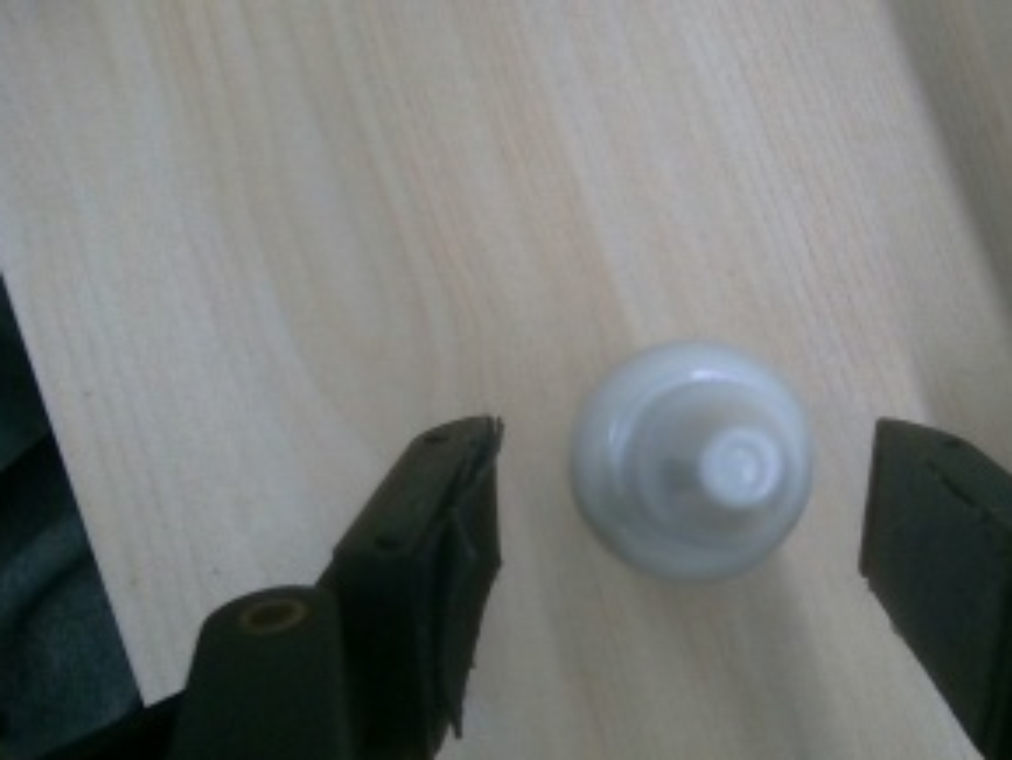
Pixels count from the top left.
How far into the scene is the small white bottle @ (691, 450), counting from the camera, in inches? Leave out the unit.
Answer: 5.6
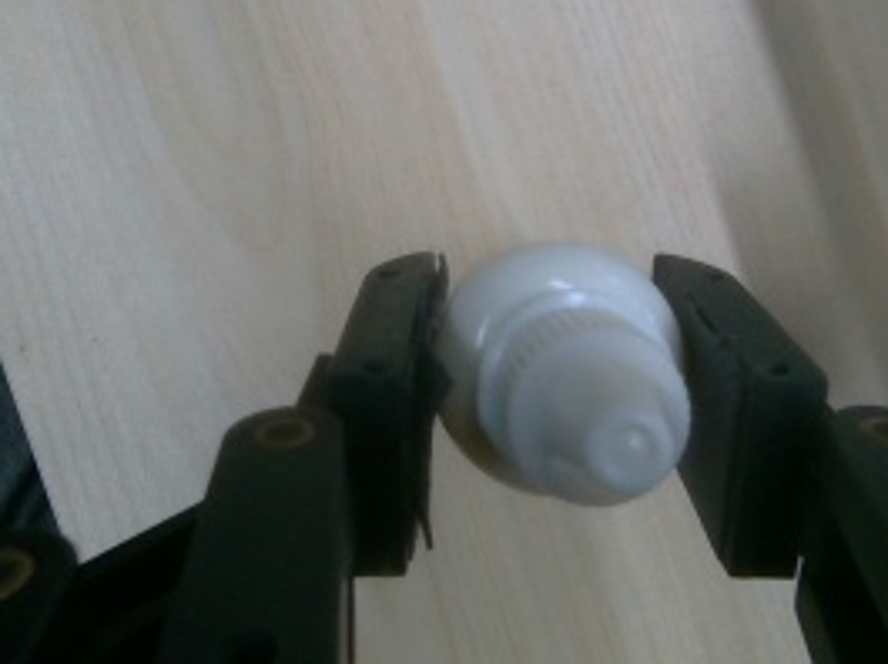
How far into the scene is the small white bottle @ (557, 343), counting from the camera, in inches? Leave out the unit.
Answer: 3.0
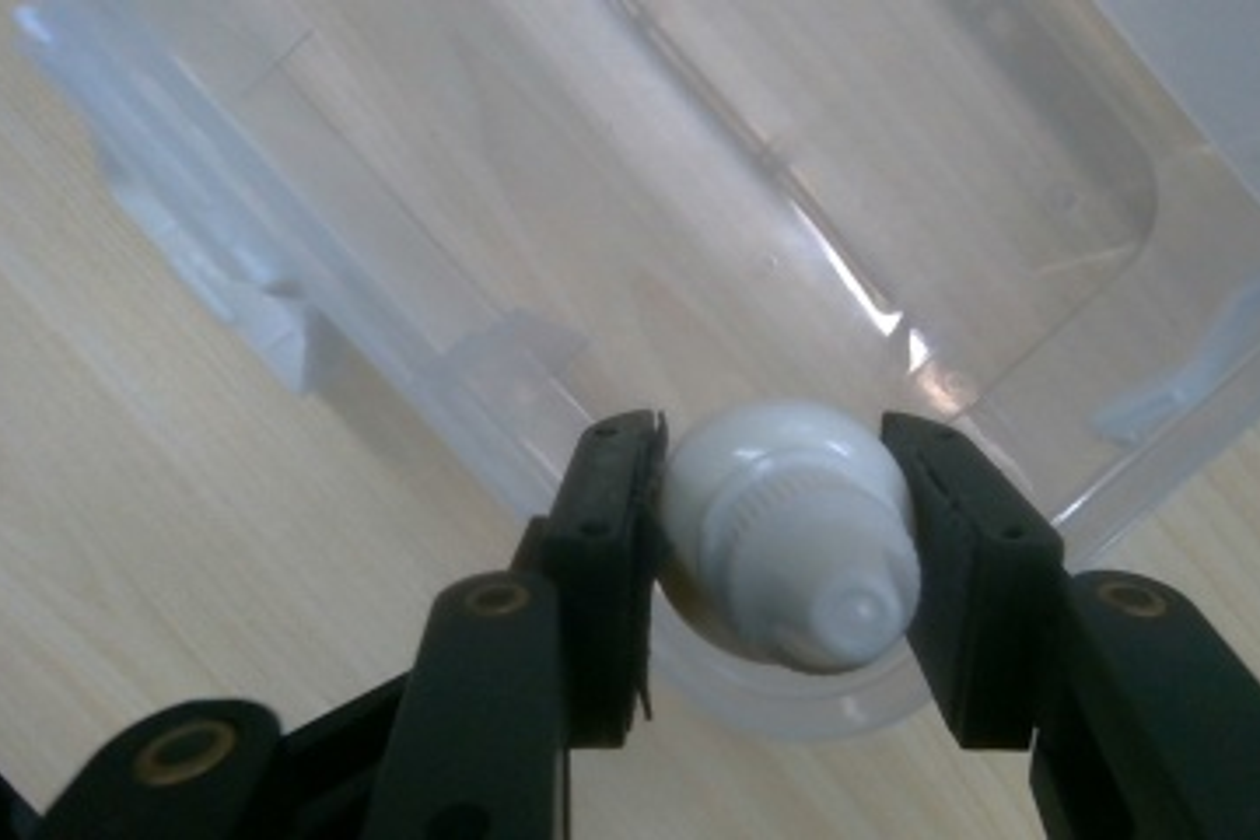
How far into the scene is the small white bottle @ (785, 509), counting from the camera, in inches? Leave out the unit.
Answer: 3.0
